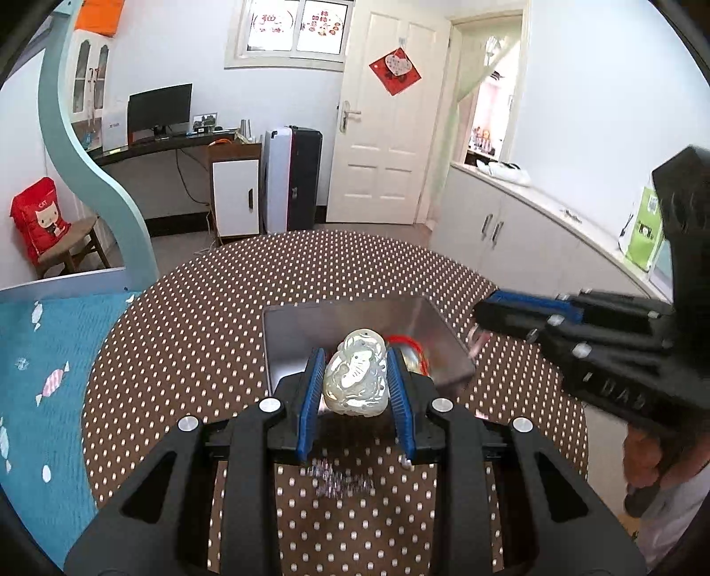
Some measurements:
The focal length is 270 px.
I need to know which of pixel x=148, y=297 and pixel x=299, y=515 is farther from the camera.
pixel x=148, y=297
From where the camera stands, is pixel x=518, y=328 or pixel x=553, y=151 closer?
pixel x=518, y=328
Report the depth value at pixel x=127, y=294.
approximately 60 cm
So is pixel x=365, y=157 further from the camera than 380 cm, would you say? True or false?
false
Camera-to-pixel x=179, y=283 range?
approximately 31 cm
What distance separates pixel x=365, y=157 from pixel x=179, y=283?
approximately 199 cm
